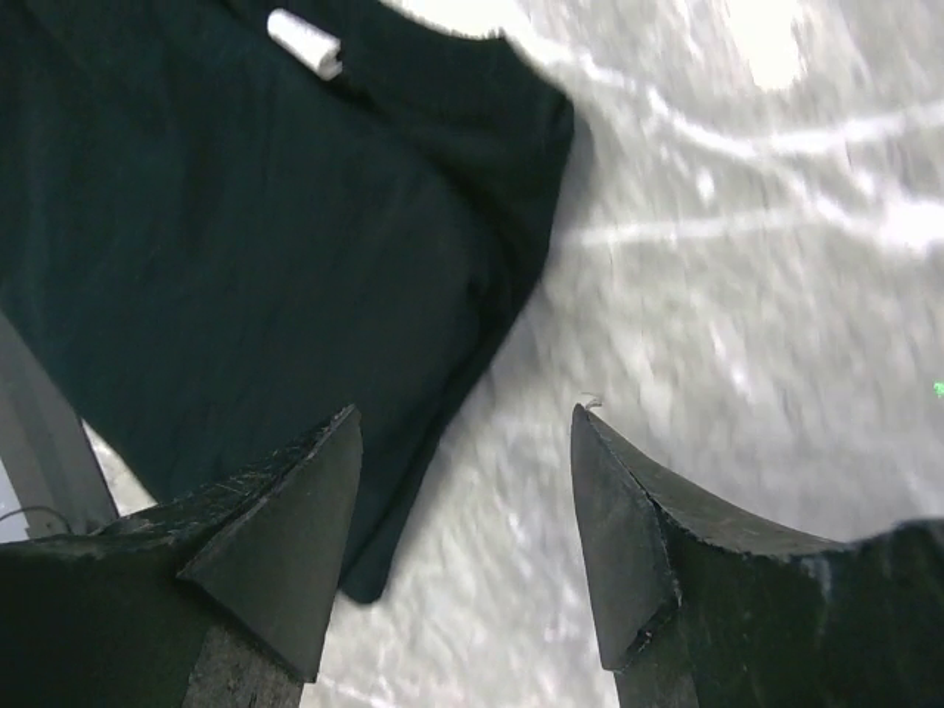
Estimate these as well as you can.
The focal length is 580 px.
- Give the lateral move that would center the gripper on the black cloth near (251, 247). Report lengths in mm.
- Something like 90 mm to the left.
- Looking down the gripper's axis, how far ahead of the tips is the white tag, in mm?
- Something like 134 mm.
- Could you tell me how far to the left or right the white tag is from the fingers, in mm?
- Around 61 mm to the left.
